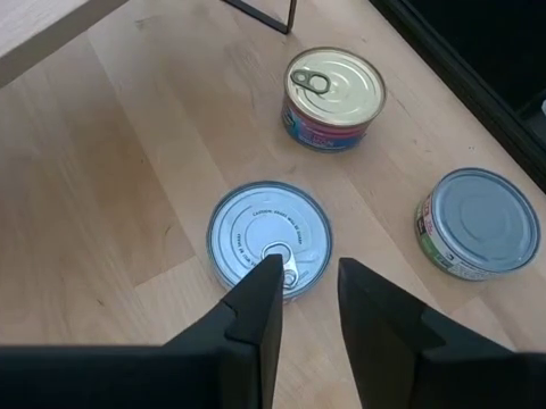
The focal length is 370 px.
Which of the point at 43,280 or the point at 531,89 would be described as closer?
the point at 43,280

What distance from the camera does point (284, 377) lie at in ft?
0.779

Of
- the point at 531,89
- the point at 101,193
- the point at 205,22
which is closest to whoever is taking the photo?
the point at 101,193

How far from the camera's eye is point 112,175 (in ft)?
0.944

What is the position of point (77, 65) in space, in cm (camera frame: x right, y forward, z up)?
(-17.5, 33.2, 12.5)

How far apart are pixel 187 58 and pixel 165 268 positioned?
8.01 inches

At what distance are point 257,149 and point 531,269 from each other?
24.3 centimetres

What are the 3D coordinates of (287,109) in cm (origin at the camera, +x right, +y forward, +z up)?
(1.2, 30.6, 7.9)

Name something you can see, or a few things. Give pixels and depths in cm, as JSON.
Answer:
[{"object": "silvery-topped tin", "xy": [478, 222], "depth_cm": 26.4}, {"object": "blue-topped tin", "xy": [269, 240], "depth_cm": 24.7}, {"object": "gold-topped tin", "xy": [334, 98], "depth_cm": 29.4}]

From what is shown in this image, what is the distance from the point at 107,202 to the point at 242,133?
122mm

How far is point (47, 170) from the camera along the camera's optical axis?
0.284m

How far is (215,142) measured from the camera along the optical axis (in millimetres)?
311

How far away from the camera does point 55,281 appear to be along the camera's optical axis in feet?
0.818

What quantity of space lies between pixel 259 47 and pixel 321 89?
0.107 meters

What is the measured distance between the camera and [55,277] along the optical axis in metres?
0.250

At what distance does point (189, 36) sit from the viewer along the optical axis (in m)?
0.361

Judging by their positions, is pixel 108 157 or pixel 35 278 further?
pixel 108 157

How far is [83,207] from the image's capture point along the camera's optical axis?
274mm
